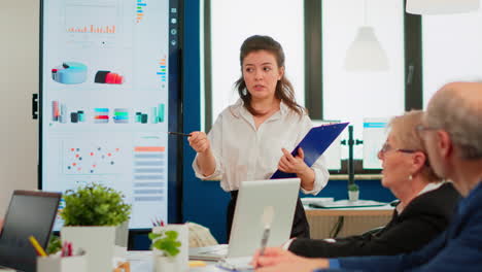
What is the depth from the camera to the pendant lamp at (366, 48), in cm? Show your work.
Opposite edges: (366, 26), (366, 71)
True size across the view ≈ 23.3 cm
Apparent size = 71 - 26 = 45 px
Focal length ≈ 1110 px
Distance from the camera = focal length · true size / apparent size = 1110 · 23.3 / 45 = 574.7 cm
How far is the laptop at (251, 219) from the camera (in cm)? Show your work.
Opposite edges: (191, 258), (299, 179)
True size across the view ≈ 43.4 cm
Apparent size = √((299 - 191)² + (258 - 179)²) = 134 px
Distance from the camera = focal length · true size / apparent size = 1110 · 43.4 / 134 = 359.5 cm
